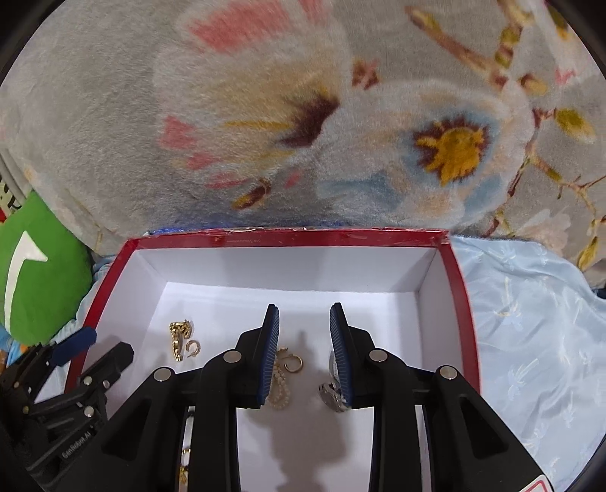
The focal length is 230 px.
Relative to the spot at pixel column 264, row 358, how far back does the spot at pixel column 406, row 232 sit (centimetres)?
7.8 cm

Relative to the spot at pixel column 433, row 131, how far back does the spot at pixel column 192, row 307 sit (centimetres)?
10.9 cm

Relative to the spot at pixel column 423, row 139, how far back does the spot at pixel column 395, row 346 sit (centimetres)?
3.7 cm

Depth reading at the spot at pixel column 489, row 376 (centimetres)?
15.3 cm

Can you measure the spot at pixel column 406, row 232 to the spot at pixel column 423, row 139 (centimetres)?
7.7 cm

